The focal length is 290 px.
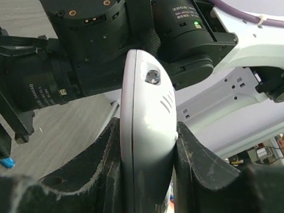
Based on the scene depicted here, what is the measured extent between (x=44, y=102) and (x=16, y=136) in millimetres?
45

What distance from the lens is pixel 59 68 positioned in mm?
237

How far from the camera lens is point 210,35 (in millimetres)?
251

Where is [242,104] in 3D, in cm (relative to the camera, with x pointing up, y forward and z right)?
(0.4, 44.8, 15.8)

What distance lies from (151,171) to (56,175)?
37 millimetres

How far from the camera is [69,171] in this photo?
83 mm

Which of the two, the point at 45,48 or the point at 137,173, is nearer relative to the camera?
the point at 137,173

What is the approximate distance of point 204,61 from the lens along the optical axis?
0.244m

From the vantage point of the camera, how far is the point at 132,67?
0.112 m

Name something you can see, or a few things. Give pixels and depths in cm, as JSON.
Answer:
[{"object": "remote control", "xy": [146, 124], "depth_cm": 9.9}]

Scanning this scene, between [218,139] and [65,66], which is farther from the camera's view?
[218,139]

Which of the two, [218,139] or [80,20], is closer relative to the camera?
[80,20]

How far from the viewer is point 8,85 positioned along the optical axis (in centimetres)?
23.5

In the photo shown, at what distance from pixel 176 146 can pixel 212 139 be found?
83.2 centimetres

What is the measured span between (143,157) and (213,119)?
1.292 ft

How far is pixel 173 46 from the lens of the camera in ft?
0.789

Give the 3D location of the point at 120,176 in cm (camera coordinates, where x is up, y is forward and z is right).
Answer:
(-2.5, 10.8, -0.8)

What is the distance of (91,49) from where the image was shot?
0.203 metres
